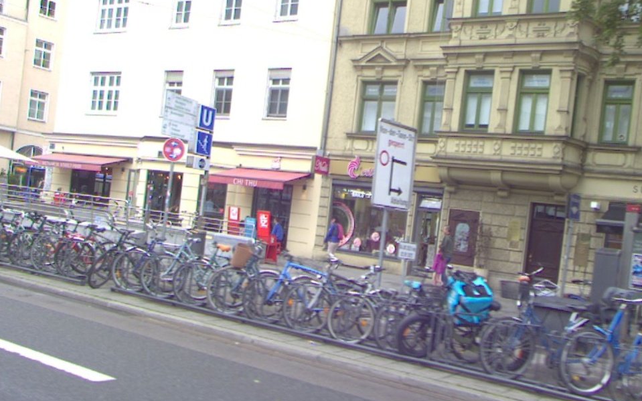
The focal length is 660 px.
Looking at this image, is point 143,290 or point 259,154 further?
point 259,154

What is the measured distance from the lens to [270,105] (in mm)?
25811

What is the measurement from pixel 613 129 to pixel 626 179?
176 cm

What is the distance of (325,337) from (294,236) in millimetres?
15869

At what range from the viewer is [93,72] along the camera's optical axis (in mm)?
31721

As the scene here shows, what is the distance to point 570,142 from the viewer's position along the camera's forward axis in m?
18.4

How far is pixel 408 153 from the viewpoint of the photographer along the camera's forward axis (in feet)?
43.2

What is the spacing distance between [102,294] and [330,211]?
13.7m

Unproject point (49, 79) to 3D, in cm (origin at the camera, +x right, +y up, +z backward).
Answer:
(-2099, 892, -5256)

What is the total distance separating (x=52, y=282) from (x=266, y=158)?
14.7 meters

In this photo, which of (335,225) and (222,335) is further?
(335,225)

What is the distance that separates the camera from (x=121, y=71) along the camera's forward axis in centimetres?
3052

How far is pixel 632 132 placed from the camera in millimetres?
18423

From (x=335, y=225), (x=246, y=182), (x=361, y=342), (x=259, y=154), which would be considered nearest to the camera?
(x=361, y=342)

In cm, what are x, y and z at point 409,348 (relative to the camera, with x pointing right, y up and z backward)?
(108, -174, -796)

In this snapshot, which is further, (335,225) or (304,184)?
(304,184)

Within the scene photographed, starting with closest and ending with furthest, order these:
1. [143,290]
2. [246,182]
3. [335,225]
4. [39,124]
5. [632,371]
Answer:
1. [632,371]
2. [143,290]
3. [335,225]
4. [246,182]
5. [39,124]

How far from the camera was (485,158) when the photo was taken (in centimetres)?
1940

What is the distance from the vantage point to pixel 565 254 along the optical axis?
19.0 m

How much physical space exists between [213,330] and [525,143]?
12800mm

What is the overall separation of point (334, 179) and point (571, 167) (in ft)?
27.6

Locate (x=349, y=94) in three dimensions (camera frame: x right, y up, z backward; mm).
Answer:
(1015, 3601, -23703)

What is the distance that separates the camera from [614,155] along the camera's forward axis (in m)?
18.5
